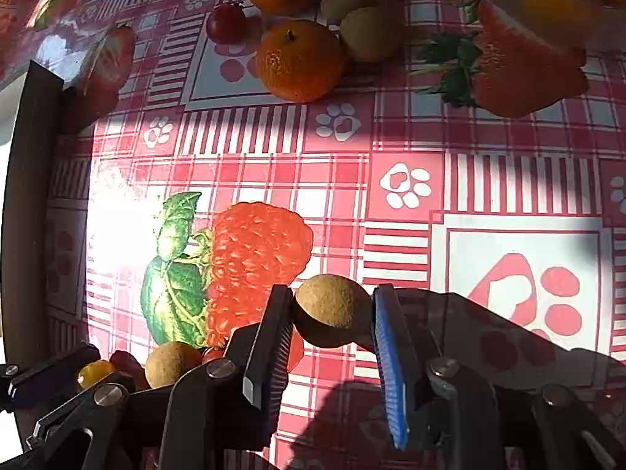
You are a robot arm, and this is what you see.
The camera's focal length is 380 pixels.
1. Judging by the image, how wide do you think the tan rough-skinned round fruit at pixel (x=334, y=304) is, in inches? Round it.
approx. 1in
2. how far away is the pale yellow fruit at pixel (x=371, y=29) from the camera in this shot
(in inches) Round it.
approx. 6in
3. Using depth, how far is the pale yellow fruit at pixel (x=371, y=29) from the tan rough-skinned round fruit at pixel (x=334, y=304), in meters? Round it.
approx. 0.11m
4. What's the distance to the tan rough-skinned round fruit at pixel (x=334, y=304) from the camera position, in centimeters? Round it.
approx. 11cm
